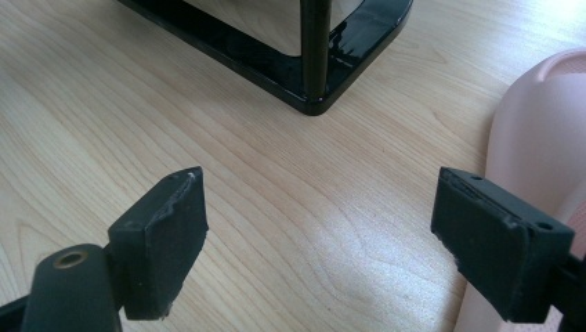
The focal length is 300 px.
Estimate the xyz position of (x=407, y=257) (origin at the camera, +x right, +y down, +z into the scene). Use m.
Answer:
(0.062, 0.050, 0.163)

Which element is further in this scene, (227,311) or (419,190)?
(419,190)

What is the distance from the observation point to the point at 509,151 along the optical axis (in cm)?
16.2

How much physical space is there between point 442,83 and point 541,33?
100 mm

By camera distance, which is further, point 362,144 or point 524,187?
point 362,144

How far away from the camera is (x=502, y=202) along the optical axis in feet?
0.240

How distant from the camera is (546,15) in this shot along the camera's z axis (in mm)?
247

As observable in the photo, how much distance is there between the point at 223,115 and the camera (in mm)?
217

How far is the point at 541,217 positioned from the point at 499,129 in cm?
13.4

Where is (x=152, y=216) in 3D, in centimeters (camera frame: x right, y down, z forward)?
(-3.1, 1.1, 6.7)

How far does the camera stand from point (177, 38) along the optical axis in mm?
261

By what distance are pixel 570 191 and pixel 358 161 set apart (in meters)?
0.103

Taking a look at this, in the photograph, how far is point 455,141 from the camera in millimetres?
196

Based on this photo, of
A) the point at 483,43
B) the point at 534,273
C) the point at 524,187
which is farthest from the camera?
the point at 483,43

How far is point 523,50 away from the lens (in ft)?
0.757

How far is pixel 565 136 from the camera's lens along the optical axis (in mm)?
129

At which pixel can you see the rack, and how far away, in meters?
[304, 76], 0.189 meters

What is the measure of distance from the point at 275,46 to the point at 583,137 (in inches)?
7.97
